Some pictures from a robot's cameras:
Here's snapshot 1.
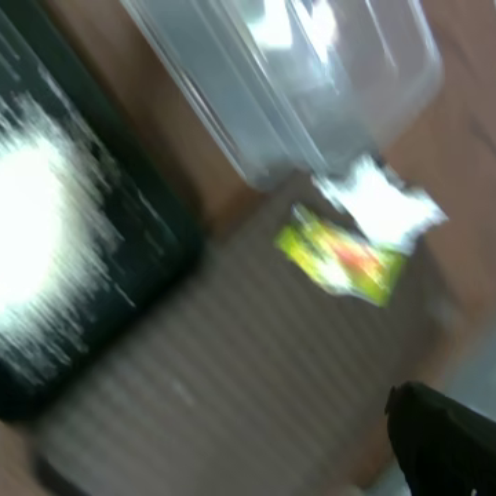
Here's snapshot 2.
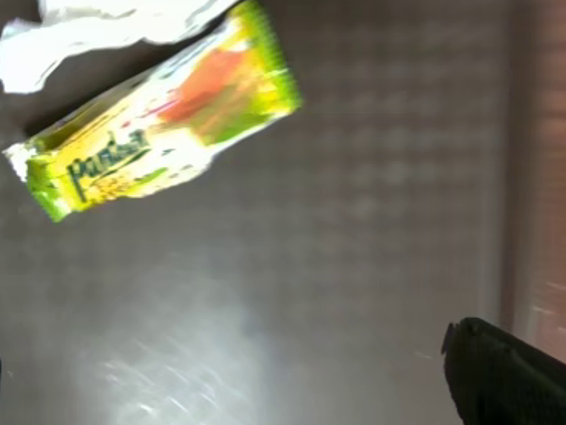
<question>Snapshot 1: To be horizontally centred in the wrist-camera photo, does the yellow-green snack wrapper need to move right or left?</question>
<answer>left</answer>
